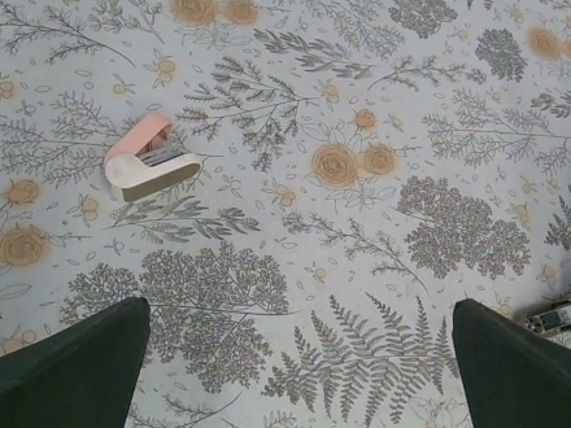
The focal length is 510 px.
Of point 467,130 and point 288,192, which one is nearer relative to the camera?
point 288,192

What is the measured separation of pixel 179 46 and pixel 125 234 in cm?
16.6

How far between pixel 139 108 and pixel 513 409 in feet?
1.178

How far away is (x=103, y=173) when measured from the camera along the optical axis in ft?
1.232

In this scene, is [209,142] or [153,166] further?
[209,142]

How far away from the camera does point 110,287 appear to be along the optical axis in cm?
34.9

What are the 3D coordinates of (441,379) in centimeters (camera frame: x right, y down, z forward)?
(12.1, 12.8, 37.7)

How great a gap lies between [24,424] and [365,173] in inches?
14.27

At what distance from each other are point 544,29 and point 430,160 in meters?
0.228

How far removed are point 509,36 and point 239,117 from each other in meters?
0.303

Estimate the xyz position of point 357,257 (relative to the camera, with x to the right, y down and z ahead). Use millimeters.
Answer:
(57, 35, 396)

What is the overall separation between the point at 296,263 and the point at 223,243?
0.186ft

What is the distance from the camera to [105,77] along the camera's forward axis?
0.402 m

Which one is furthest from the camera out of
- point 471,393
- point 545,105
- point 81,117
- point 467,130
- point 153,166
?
point 545,105

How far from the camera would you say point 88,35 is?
0.411m

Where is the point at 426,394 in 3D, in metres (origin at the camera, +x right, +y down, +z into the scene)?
(0.107, 0.138, 0.370)

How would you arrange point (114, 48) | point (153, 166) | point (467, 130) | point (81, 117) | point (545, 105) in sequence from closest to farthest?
1. point (153, 166)
2. point (81, 117)
3. point (114, 48)
4. point (467, 130)
5. point (545, 105)

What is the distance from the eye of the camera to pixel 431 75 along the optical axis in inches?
18.69

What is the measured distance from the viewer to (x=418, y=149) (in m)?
0.443

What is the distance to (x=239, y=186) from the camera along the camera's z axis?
39.5 cm

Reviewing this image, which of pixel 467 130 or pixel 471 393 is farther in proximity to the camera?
pixel 467 130

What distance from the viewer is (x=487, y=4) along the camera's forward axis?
52.4 cm

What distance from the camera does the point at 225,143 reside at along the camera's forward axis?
15.94 inches
